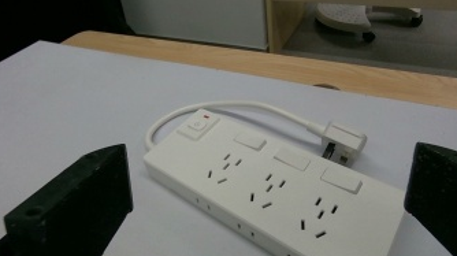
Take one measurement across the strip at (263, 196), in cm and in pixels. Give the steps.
True size ≈ 21.4 cm
Endpoints: (151, 147), (389, 251)
Size in the image = √((389 − 151)² + (251 − 147)²) = 260 px
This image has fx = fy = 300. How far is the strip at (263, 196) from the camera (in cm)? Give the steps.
Distance = focal length × true size / size in the image = 300 × 21.4 / 260 = 24.7 cm
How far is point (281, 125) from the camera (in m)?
0.327
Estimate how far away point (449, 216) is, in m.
0.079
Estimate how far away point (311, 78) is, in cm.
42.4
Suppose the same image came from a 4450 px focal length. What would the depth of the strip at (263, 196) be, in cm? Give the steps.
Distance = focal length × true size / size in the image = 4450 × 21.4 / 260 = 366.3 cm
